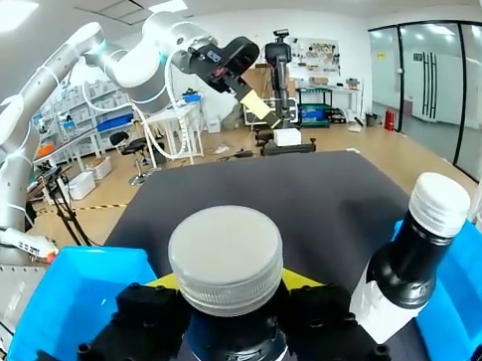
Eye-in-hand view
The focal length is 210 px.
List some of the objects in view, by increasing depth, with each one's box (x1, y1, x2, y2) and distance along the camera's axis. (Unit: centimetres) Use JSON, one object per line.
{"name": "white storage bin", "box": [69, 171, 95, 200], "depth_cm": 210.6}
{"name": "black office chair", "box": [109, 131, 147, 186], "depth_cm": 217.8}
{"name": "small white box", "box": [273, 128, 301, 147], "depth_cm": 236.6}
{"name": "white storage bin", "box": [88, 156, 112, 180], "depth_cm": 261.8}
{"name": "red fire extinguisher", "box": [385, 109, 396, 131], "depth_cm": 318.7}
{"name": "small white box", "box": [113, 91, 129, 105], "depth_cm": 325.7}
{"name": "small white box", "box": [102, 97, 116, 109], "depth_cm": 329.4}
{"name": "blue plastic bin", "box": [97, 113, 133, 132], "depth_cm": 345.8}
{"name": "white pegboard", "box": [286, 36, 340, 77], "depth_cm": 345.9}
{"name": "cardboard box", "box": [241, 68, 296, 98], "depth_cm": 349.0}
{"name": "cardboard box", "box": [308, 77, 329, 86], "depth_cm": 371.3}
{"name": "small white box", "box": [207, 118, 221, 133], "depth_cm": 380.3}

